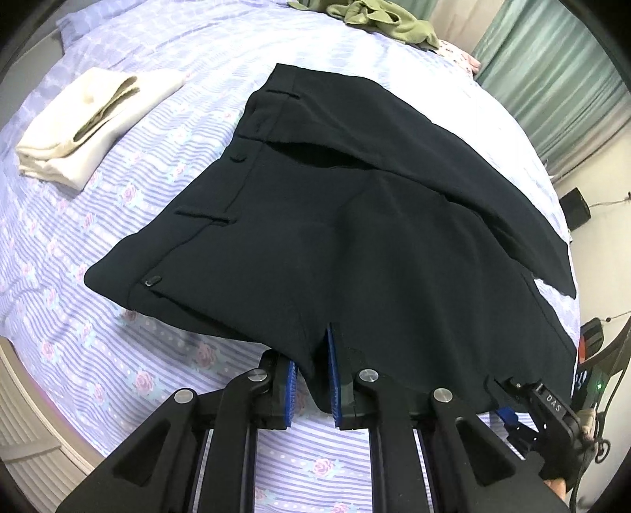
pixel (489,135) farther than pixel (274,249) by:
25.9cm
pixel (185,128) observed depth:
24.3cm
pixel (288,64) to pixel (428,303) dist:
45.1cm
shallower of pixel (288,64) and pixel (509,293):
pixel (509,293)
range pixel (489,135) to pixel (274,249):
66.3cm
deeper object, pixel (428,303) vs pixel (260,373):
pixel (428,303)
